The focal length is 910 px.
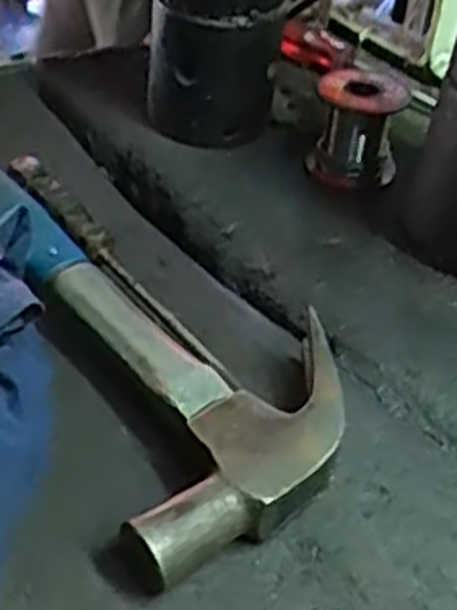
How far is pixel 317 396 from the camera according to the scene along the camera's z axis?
0.367 m

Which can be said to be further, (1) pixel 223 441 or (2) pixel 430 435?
(2) pixel 430 435

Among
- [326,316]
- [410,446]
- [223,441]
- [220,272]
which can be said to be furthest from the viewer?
[220,272]

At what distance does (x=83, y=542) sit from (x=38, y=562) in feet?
0.065

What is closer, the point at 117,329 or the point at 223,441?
the point at 223,441

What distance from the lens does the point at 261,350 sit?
0.434m

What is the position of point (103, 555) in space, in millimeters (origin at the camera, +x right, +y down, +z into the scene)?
(-47, 93, 338)

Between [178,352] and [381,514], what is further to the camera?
[178,352]

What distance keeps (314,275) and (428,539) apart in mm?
168

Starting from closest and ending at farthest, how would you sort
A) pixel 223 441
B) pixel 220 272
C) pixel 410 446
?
pixel 223 441
pixel 410 446
pixel 220 272

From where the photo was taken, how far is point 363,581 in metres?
0.336

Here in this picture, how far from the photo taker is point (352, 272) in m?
0.482

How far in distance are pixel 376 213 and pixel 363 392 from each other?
149mm

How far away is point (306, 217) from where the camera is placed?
517 millimetres

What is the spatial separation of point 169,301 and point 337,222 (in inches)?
4.92

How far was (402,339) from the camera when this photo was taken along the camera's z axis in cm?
43.8

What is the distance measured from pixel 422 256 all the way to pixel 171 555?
0.248 metres

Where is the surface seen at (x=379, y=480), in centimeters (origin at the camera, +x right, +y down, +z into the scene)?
(6.1, 7.1, 37.2)

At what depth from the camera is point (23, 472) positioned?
336 millimetres

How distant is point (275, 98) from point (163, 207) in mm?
114

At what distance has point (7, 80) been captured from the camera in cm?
60.0

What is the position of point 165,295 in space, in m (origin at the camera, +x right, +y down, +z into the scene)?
(-0.032, -0.005, 0.450)

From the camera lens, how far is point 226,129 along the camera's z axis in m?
0.576
